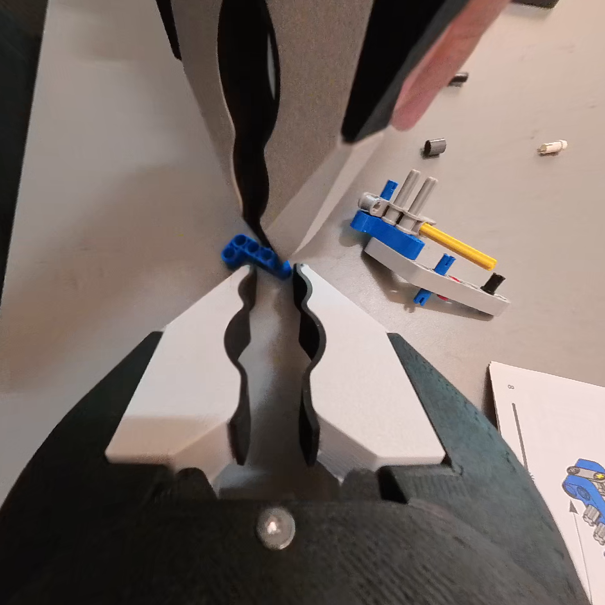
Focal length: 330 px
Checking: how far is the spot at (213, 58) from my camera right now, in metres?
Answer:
roughly 0.08 m
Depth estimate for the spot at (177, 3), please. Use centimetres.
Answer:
roughly 8 cm
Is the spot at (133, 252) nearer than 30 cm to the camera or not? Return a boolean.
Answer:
true
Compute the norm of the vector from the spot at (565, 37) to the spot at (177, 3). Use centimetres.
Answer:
roughly 24 cm
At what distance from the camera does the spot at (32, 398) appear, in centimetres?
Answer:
roughly 13 cm
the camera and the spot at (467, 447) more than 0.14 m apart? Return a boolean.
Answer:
false
